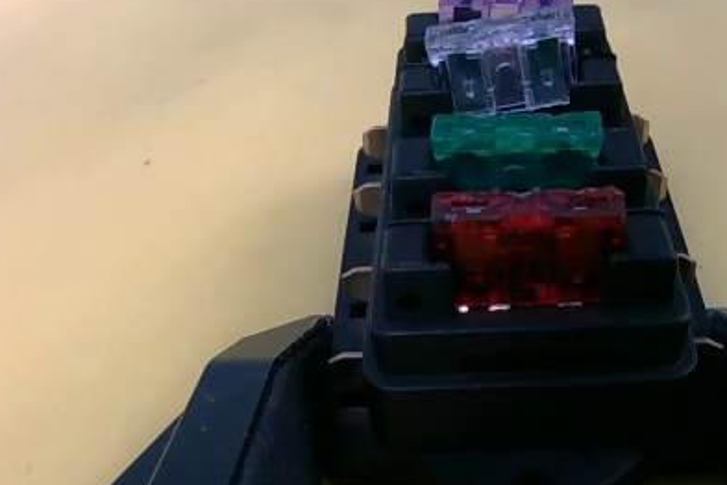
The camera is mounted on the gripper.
Query: How long is the red fuse at (x=518, y=250) in reality (cm)? A rough figure will do.
Result: close to 2 centimetres
Query: depth from camera for the seated green fuse at (x=511, y=152)
(in cm) A rough figure will do.
Result: I'd say 9 centimetres.
Query: I want to know how far the red fuse at (x=518, y=250) is from the camera. (in cm) A rough figure will do.
Result: It's about 8 centimetres away.
